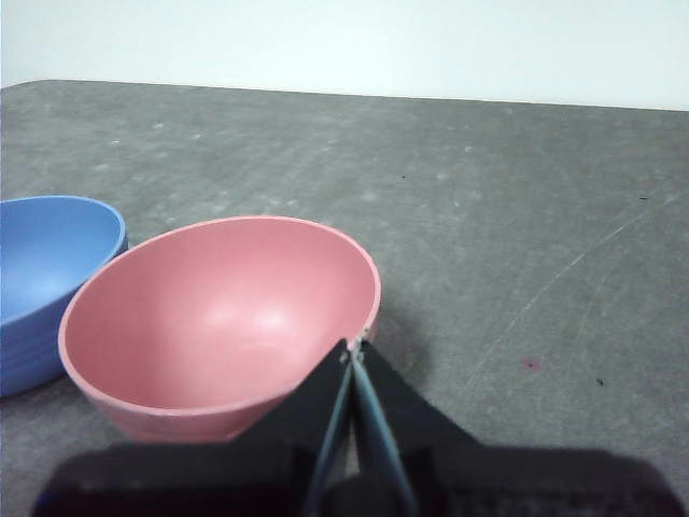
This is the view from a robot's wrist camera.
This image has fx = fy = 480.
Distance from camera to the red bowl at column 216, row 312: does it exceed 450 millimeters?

No.

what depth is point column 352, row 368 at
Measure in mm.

Roughly 113 millimeters.

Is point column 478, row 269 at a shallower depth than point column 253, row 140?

Yes.

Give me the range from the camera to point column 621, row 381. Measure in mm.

Roughly 277 millimeters.

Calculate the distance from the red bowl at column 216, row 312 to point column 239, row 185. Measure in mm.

Roughly 241 millimeters.

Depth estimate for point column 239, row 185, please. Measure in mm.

Roughly 508 millimeters.

